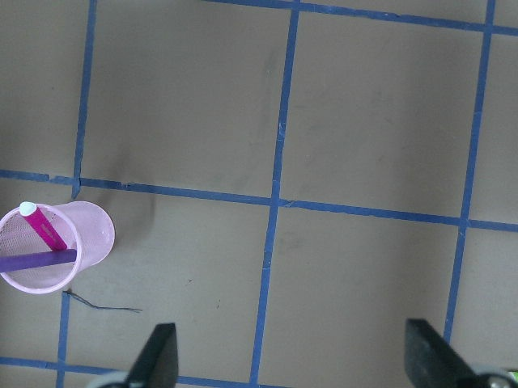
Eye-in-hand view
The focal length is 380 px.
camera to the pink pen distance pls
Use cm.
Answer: Approx. 35.7 centimetres
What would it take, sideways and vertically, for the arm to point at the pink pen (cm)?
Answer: Left by 23.2 centimetres; up by 2.0 centimetres
